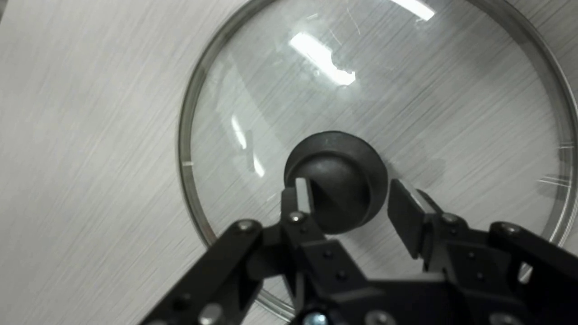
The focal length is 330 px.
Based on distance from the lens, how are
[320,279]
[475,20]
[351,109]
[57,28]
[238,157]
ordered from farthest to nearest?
1. [57,28]
2. [238,157]
3. [351,109]
4. [475,20]
5. [320,279]

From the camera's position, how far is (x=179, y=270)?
0.307 m

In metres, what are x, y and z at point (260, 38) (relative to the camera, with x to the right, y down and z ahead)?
(-0.020, -0.085, 0.225)

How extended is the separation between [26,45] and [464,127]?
361mm

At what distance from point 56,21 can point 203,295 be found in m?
0.299

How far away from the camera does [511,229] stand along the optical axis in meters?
0.119

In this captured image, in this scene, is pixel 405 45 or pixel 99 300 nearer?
pixel 405 45

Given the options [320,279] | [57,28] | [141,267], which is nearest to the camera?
[320,279]

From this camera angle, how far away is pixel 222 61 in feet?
0.781

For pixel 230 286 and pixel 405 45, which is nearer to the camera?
pixel 230 286

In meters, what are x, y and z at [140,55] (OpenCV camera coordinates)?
(-0.117, -0.085, 0.259)

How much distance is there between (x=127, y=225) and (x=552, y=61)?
341 millimetres

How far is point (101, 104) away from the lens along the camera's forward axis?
11.22 inches

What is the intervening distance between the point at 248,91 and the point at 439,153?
135 millimetres

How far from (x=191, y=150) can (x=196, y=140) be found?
0.034 feet

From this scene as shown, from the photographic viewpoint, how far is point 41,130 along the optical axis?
31.6 cm

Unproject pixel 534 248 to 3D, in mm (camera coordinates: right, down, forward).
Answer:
(79, 28, 108)

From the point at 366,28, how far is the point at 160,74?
15.9 cm

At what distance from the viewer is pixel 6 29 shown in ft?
0.975

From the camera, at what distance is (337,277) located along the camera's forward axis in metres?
0.088

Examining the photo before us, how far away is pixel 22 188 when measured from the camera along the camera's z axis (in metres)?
0.347

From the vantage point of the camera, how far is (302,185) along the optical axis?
0.158m
